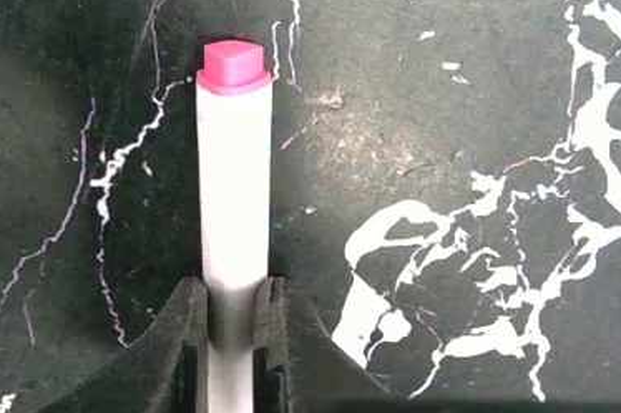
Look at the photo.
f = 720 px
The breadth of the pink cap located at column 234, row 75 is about 1.1 centimeters.
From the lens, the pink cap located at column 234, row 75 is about 12.5 centimeters away.
